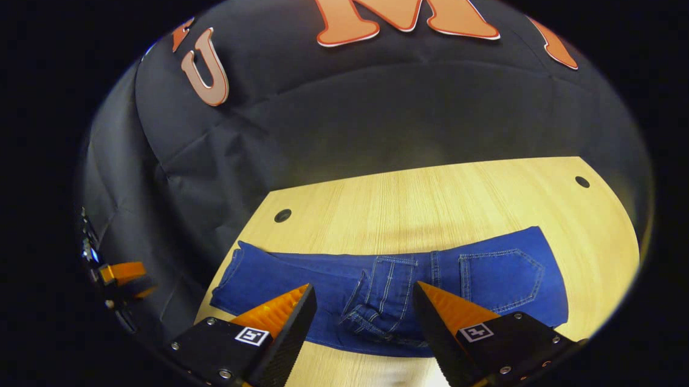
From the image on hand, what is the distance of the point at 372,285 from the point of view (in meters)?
0.23

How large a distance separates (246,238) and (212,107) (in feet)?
1.54

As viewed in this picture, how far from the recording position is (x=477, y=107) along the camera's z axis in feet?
1.04

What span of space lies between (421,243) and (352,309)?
0.581ft

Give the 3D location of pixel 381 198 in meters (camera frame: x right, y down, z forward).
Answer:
(0.089, 0.014, 0.456)

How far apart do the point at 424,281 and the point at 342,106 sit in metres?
0.41

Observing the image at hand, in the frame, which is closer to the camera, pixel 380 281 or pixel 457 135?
pixel 380 281

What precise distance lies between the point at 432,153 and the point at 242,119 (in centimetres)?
52.9

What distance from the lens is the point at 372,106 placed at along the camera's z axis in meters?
0.38

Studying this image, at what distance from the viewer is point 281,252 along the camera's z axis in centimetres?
41.6

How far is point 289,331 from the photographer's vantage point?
75 millimetres

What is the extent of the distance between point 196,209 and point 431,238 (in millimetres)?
755

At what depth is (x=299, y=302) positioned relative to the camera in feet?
0.36

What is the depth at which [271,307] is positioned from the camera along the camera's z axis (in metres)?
0.10

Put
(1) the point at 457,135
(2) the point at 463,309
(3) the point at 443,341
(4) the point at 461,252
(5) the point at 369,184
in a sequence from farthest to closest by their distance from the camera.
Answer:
(5) the point at 369,184 → (1) the point at 457,135 → (4) the point at 461,252 → (2) the point at 463,309 → (3) the point at 443,341

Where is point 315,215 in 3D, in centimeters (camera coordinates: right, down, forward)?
(-7.6, 6.2, 49.0)

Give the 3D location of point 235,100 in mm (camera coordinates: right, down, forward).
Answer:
(-299, -288, 408)

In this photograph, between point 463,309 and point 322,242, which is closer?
point 463,309

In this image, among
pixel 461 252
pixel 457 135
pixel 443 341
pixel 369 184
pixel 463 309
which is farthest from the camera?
pixel 369 184

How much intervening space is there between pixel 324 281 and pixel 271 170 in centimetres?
44.8

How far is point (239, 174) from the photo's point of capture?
601 mm

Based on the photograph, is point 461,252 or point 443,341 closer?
point 443,341

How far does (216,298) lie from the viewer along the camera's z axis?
0.31 meters
